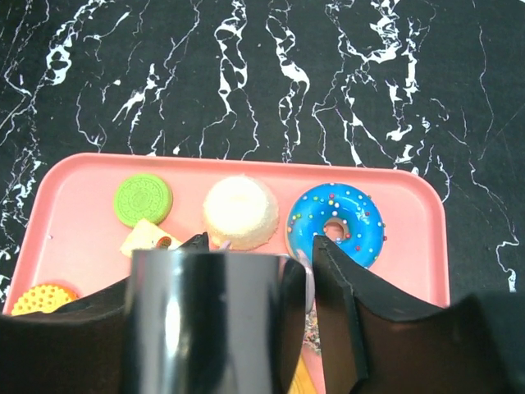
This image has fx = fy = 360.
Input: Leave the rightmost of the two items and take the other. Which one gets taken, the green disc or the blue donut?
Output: the green disc
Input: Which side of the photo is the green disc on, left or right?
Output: left
